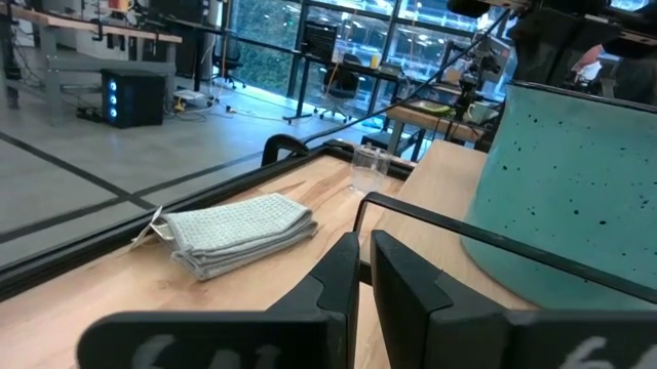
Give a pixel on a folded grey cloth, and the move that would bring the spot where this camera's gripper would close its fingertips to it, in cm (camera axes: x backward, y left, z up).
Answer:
[241, 235], offset (-27.7, 11.5, -3.6)

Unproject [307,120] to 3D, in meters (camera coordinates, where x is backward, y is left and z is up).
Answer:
(-4.735, 0.347, 0.961)

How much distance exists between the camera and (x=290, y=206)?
0.463m

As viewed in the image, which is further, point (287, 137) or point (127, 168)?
point (127, 168)

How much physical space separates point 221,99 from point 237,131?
1.324 meters

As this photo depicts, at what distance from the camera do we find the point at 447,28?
3.971m

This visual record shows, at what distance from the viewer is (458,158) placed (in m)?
0.434

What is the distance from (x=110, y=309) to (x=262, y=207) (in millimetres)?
210

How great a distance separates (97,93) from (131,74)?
21.19 inches

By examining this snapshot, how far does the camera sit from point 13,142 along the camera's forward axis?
2391 millimetres

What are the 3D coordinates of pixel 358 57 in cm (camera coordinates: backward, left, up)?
(-433.4, -35.1, 170.1)

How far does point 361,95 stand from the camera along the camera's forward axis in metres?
4.635

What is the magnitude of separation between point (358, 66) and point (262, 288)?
4.092m

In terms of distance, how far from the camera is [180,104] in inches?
147.85

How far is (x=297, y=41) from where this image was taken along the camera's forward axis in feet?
15.169

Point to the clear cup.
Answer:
[366, 168]

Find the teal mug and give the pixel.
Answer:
(575,185)

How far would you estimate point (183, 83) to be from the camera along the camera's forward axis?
14.855ft

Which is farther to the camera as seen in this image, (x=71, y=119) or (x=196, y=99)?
(x=196, y=99)

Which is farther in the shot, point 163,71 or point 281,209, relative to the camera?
point 163,71
